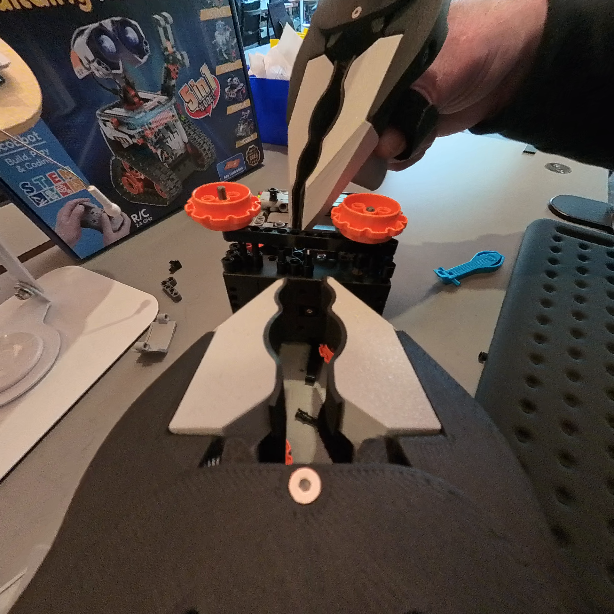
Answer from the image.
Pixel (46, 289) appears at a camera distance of 0.28 meters.
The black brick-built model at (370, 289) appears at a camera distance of 0.16 meters.
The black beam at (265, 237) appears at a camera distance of 0.15 meters.
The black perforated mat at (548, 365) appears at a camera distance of 0.19 meters.
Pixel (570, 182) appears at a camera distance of 0.38 meters.
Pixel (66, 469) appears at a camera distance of 0.18 meters.
